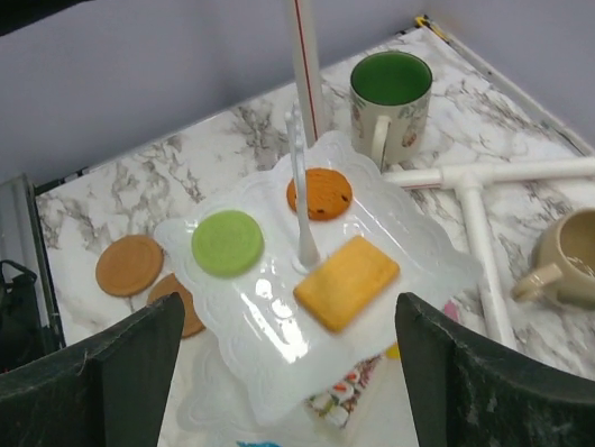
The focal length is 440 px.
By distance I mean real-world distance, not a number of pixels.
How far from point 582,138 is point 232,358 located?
0.603 metres

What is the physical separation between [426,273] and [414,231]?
2.9 centimetres

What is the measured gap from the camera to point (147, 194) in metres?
0.651

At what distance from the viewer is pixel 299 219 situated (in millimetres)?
238

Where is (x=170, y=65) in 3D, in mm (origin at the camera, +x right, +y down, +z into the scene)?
(-191, -236, 673)

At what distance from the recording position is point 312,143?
506 millimetres

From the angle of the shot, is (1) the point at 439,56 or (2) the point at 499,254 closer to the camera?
(2) the point at 499,254

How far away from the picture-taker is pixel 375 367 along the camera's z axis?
12.82 inches

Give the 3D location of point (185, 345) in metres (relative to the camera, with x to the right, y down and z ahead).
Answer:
(-0.132, 0.144, 0.516)

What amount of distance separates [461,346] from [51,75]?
671 mm

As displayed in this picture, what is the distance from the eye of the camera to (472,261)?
24.7cm

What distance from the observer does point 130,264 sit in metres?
0.581

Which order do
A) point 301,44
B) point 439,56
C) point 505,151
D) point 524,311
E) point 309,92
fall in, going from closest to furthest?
point 301,44, point 309,92, point 524,311, point 505,151, point 439,56

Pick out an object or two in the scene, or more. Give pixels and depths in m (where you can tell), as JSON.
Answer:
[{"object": "tan mug", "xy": [591, 258], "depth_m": 0.465}, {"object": "orange cookie", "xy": [319, 193], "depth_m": 0.291}, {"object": "green disc", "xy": [227, 243], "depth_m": 0.275}, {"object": "green-lined mug", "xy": [391, 96]}, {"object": "yellow biscuit", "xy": [347, 282], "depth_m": 0.250}]

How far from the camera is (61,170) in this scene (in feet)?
2.365

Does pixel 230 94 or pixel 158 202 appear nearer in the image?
pixel 158 202

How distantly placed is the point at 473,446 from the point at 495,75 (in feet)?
2.411

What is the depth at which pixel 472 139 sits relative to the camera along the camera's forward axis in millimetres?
629
